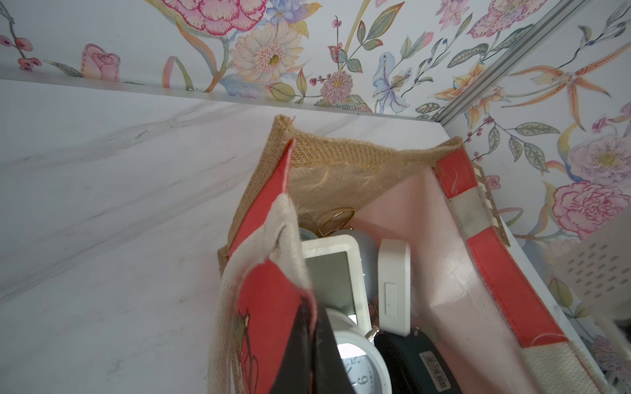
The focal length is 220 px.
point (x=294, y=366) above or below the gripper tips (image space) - below
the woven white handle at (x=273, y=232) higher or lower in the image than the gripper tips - higher
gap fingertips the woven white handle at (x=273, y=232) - 3.8 cm
